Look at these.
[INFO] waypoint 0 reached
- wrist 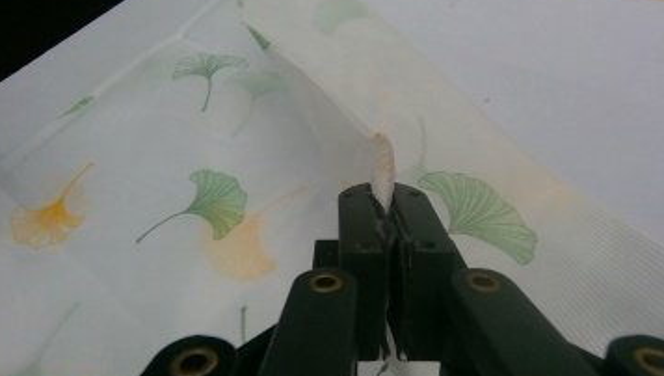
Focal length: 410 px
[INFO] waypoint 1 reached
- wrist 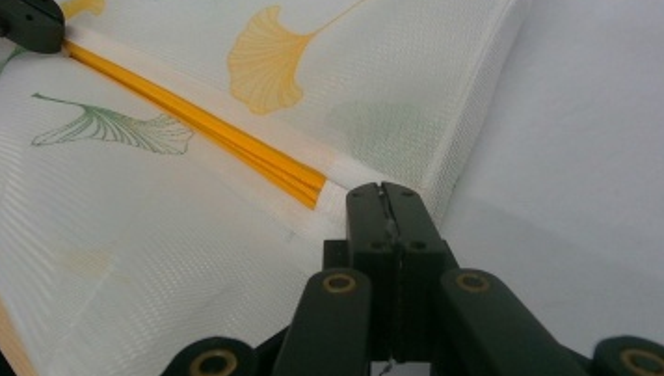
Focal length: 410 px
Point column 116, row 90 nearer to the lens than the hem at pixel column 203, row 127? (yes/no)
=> No
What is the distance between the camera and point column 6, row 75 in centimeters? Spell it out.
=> Twenty-two centimetres
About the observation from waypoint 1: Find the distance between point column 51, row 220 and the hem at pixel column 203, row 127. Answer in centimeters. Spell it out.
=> Six centimetres
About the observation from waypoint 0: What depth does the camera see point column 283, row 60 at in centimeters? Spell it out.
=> Twenty-eight centimetres
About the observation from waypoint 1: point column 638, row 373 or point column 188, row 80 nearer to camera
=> Point column 638, row 373
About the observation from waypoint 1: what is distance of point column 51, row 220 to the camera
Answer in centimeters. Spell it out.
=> Fourteen centimetres
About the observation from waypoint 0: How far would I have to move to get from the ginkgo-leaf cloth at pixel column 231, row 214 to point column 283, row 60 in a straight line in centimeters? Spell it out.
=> Twelve centimetres
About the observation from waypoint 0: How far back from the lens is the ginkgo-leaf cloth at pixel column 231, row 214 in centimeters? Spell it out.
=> Twenty-two centimetres
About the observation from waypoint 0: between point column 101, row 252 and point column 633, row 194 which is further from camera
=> Point column 101, row 252
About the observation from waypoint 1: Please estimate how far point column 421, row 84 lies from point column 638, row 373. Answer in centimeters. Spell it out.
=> Eight centimetres
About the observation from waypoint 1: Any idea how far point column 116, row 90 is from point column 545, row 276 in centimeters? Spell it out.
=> Eighteen centimetres
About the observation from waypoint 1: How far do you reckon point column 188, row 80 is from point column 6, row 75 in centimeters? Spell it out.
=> Twelve centimetres
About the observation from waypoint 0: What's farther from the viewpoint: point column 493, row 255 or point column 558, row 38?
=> Point column 558, row 38
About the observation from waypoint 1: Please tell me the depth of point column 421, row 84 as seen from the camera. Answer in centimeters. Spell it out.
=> Eleven centimetres
